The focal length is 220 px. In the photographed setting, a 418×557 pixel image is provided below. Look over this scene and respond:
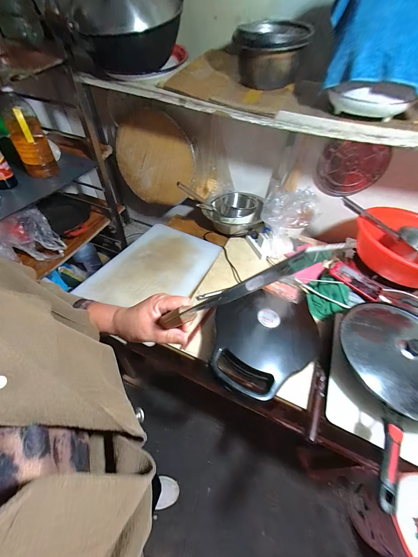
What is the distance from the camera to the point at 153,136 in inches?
40.30

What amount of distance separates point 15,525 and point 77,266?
1323 mm

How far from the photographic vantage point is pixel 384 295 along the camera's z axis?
73.3cm

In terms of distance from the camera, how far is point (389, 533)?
0.823 metres

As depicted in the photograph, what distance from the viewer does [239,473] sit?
1.042 metres

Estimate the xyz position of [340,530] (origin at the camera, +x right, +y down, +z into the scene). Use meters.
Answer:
(0.568, 1.083, 0.963)

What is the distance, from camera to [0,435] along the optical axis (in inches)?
6.92

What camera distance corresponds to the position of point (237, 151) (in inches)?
40.38

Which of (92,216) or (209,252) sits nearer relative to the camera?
(209,252)

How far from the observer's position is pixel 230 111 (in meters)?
0.680

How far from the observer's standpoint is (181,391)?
4.080ft

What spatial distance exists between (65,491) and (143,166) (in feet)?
4.064

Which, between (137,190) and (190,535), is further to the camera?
(137,190)

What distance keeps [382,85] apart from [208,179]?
721mm

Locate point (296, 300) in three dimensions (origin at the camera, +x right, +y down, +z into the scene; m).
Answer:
(0.270, 0.067, 0.694)

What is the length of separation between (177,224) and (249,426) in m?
1.184

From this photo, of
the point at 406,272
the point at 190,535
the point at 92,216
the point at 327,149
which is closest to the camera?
the point at 406,272

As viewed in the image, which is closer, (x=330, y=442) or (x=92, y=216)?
(x=330, y=442)

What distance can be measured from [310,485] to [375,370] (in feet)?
3.005

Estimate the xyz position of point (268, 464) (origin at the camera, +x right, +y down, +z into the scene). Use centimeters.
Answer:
(27.8, 87.4, 105.2)

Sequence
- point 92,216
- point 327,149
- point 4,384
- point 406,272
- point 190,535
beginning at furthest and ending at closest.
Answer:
point 92,216 → point 190,535 → point 327,149 → point 406,272 → point 4,384

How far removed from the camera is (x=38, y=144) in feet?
2.724

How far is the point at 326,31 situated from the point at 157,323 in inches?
31.62
